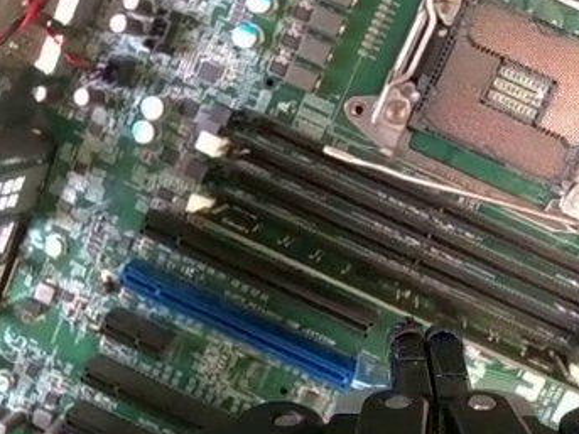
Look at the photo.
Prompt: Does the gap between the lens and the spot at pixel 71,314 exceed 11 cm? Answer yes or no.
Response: yes

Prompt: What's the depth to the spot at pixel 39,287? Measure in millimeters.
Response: 264 mm

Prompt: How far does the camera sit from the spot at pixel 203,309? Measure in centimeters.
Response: 24 cm

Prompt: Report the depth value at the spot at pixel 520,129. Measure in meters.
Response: 0.22 m

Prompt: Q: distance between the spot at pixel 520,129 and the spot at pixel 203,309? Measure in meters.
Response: 0.13 m

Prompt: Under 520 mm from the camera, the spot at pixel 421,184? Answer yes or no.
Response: yes

